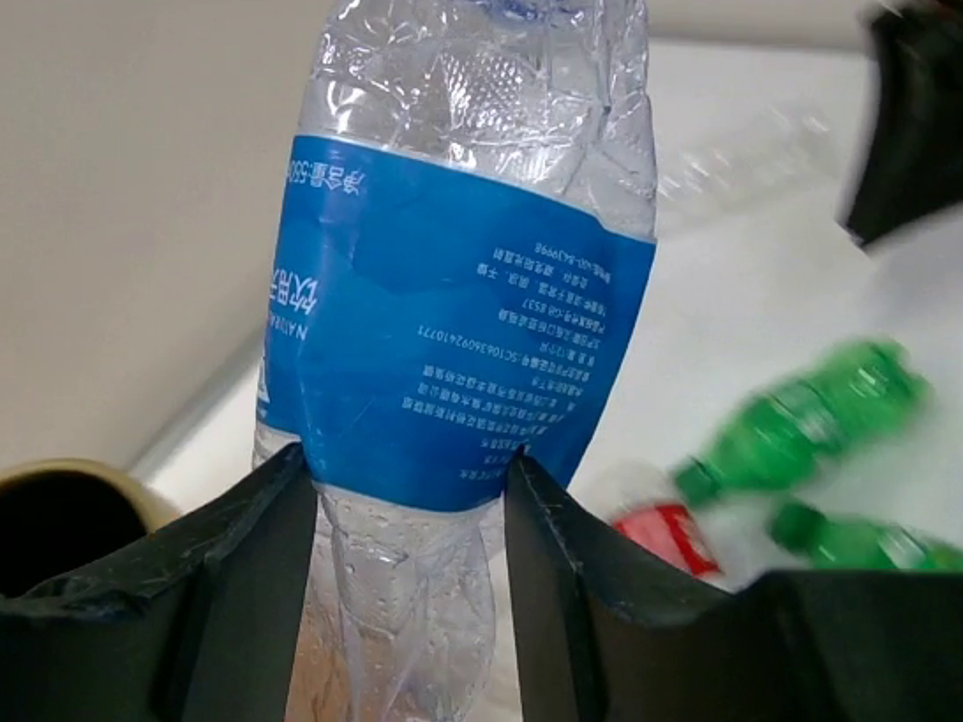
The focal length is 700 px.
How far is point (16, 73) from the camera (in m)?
0.53
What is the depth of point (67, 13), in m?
0.53
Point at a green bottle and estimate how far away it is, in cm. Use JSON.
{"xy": [863, 394], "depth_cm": 41.9}
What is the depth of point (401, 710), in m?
0.15
